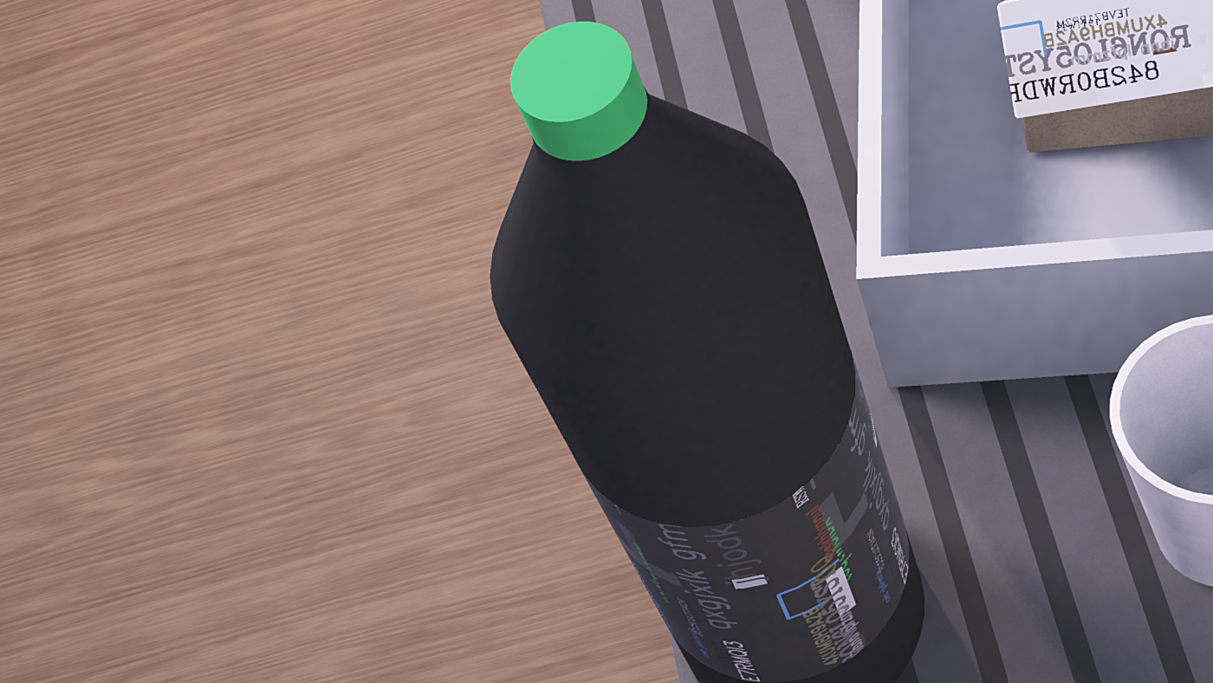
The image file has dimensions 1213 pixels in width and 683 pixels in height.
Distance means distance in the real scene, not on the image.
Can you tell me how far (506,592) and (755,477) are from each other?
0.912 meters

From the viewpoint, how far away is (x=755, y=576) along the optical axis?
26.29 inches

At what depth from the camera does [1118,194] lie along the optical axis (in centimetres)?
84.2

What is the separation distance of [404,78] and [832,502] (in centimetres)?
117.8

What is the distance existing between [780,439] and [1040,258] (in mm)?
178

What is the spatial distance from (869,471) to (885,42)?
216 mm

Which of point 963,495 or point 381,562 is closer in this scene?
point 963,495

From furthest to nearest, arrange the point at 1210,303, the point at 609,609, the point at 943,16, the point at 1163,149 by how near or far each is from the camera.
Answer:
the point at 609,609
the point at 943,16
the point at 1163,149
the point at 1210,303

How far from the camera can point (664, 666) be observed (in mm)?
1459

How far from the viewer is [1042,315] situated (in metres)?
0.777

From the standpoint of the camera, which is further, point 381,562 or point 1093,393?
point 381,562

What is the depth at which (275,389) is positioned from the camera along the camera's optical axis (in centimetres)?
165.4

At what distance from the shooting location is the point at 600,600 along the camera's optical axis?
1496 mm

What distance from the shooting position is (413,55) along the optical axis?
5.881 feet

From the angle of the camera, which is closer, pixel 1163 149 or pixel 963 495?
pixel 963 495

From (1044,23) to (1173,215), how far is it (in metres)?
0.133

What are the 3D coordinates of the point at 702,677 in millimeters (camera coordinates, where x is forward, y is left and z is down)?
(765, -33, 115)

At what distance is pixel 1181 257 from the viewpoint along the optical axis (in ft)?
2.432

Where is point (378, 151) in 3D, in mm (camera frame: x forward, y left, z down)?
(1750, 179, -149)

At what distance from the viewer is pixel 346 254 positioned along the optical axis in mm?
1704

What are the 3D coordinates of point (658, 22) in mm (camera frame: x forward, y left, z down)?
(947, -22, -135)

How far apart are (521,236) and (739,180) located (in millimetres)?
58

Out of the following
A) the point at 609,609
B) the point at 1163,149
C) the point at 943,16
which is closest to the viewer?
the point at 1163,149
